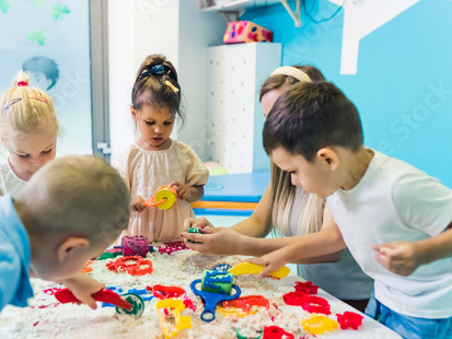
Q: Which sits closer to the camera, the storage box or the white headband, in this frame?
A: the white headband
Q: Okay, and how long is the storage box? Report lengths in feet.
A: 0.8 ft
